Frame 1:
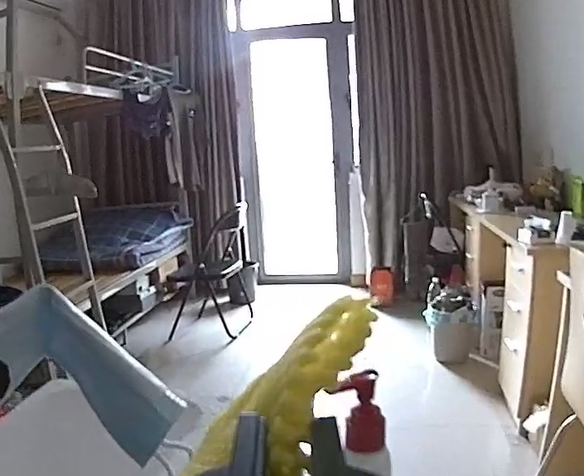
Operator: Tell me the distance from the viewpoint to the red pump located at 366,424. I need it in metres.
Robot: 0.3
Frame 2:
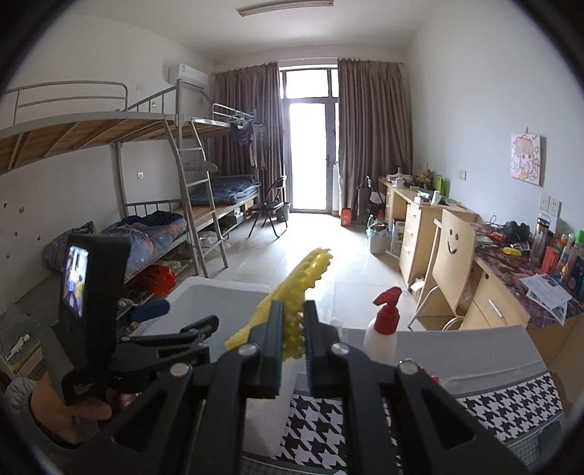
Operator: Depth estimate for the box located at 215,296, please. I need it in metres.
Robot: 0.3
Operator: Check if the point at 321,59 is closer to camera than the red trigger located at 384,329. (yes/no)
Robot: no
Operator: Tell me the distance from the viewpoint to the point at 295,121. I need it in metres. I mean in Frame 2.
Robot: 3.3
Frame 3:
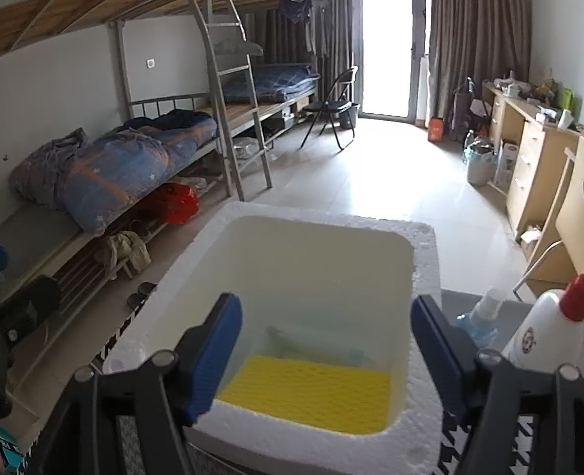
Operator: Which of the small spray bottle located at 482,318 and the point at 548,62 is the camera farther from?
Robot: point at 548,62
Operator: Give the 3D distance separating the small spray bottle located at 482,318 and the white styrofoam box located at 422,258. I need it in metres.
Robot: 0.1
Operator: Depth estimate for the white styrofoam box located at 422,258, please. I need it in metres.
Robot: 0.2
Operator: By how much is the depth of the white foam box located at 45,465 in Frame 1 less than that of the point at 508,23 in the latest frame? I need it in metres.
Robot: 1.6
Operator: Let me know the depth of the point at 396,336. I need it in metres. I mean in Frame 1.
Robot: 2.8
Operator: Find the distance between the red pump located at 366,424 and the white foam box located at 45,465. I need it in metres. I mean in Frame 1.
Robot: 0.3
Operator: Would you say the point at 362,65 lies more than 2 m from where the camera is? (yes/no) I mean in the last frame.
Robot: yes
